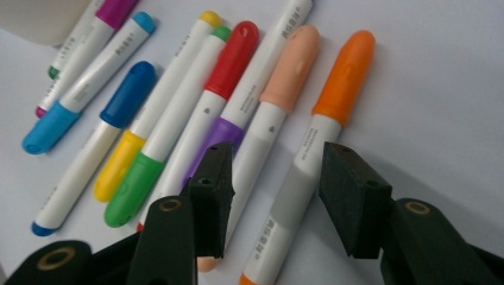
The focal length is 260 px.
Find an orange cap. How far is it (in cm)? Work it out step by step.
Position in the image: (351, 68)
Edge pixels: (329, 117), (364, 31)
Size in the image = √((364 - 329)² + (117 - 31)²) = 93 px
Actual size ≈ 4.7 cm
Distance = focal length × actual size / size in the image = 260 × 4.7 / 93 = 13.1 cm
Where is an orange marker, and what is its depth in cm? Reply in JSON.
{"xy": [333, 107], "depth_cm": 12.2}
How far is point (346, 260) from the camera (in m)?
0.116
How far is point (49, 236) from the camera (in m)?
0.184
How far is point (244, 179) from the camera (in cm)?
13.2
